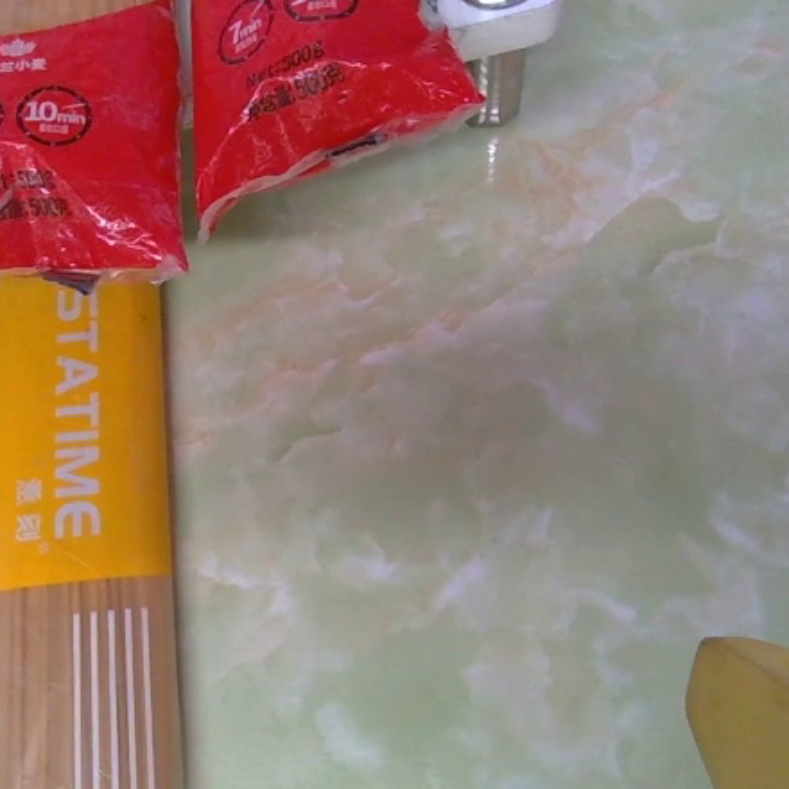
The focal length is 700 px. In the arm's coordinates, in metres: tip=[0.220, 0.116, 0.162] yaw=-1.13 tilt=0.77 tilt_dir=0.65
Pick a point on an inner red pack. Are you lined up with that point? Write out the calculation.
Inner red pack: at (60, 115)
Where the gripper would land, going straight down: (429, 653)
Offset right in the image ≈ -0.088 m
Offset up in the image ≈ 0.152 m
Image right, in the arm's axes = (cos(yaw), sin(yaw)) = (cos(-1.13), sin(-1.13)) = (0.427, -0.904)
Image up, in the arm's axes = (-sin(yaw), cos(yaw)) = (0.904, 0.427)
Move = offset right × image right + offset up × image up = -0.088 × (0.427, -0.904) + 0.152 × (0.904, 0.427) = (0.100, 0.144) m
New position = tip + move = (0.220, 0.116) + (0.100, 0.144) = (0.320, 0.260) m
Length of the move = √(0.100² + 0.144²) = 0.175 m
Lined up (within 0.02 m)? 0.175 ≥ 0.02, so no
